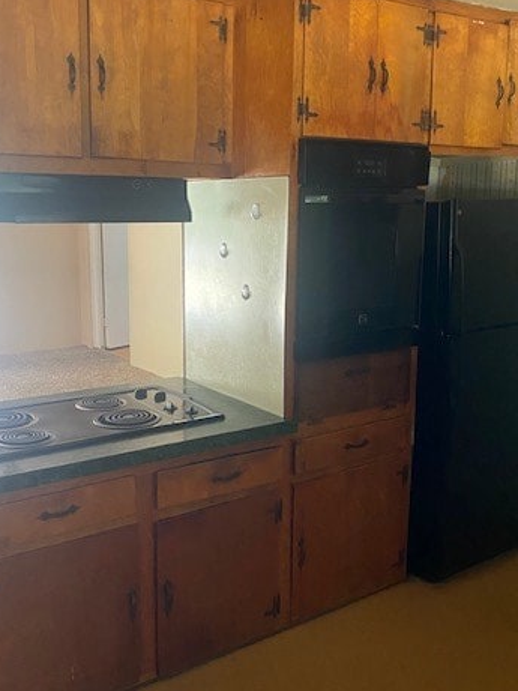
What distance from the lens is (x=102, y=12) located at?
7.00ft

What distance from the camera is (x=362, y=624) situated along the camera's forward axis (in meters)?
2.72

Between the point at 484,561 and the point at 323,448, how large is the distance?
1047 mm

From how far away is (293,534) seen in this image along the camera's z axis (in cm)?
261

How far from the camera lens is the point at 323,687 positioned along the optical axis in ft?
7.81

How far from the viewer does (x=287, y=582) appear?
8.63ft

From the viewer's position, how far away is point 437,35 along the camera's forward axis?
2633mm

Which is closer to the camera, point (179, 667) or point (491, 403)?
point (179, 667)

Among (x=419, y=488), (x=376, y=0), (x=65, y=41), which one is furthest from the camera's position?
(x=419, y=488)

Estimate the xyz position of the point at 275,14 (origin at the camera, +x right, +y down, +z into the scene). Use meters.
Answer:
(0.05, -1.07, 2.32)

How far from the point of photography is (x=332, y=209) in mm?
2475

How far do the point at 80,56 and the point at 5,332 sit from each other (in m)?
5.24

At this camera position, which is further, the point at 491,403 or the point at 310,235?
the point at 491,403

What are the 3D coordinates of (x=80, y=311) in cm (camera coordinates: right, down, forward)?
(-182, -34, 731)

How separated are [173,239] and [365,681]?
2.66 metres

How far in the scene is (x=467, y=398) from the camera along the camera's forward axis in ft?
9.51

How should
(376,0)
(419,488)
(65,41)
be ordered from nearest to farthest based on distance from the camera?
(65,41), (376,0), (419,488)

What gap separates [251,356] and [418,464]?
33.9 inches

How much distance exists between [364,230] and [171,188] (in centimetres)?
69

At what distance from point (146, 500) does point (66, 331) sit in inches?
210

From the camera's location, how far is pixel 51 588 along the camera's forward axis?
2071mm

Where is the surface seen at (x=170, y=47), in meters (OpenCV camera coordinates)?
(-0.28, -0.95, 2.29)

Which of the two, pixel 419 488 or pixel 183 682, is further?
pixel 419 488
